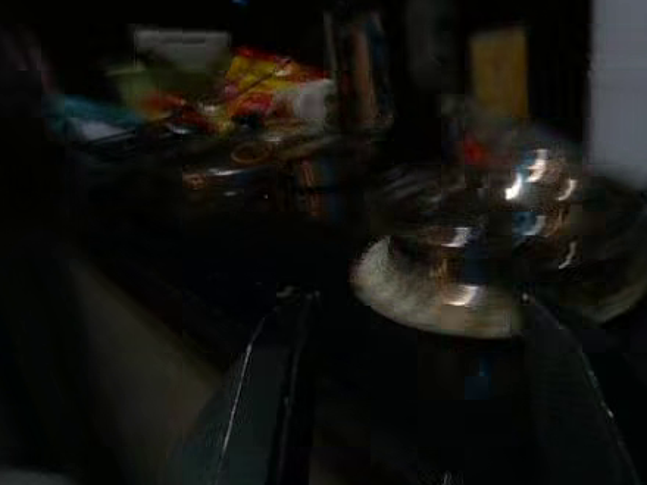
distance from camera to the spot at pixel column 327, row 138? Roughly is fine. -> 29 inches
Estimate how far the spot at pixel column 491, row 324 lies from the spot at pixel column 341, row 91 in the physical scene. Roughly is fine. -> 19 inches
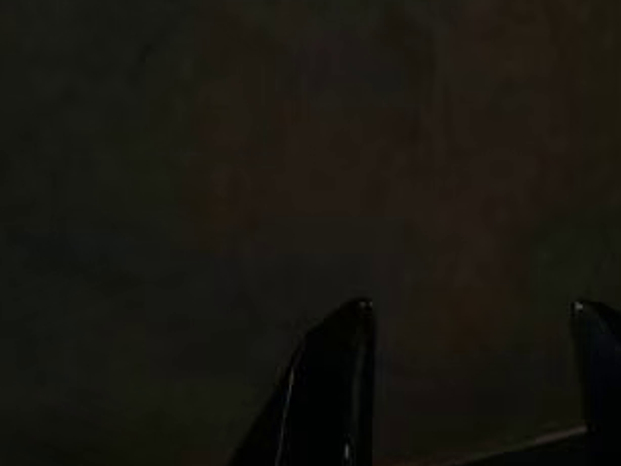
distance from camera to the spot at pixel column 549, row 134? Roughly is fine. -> 19 inches
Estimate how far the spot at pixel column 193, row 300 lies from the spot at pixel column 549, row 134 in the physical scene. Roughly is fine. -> 10 inches
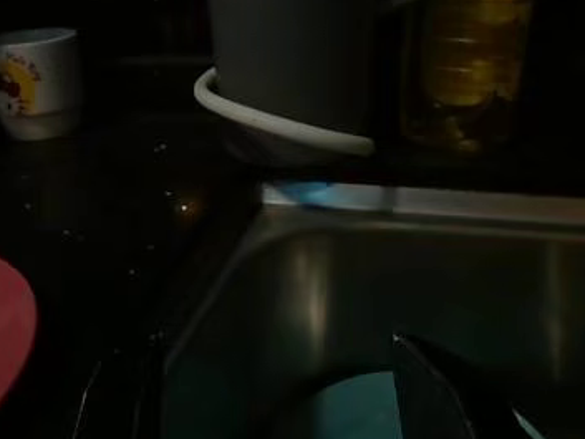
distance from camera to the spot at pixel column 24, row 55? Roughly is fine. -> 20 inches
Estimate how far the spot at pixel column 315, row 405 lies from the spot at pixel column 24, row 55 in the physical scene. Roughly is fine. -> 14 inches
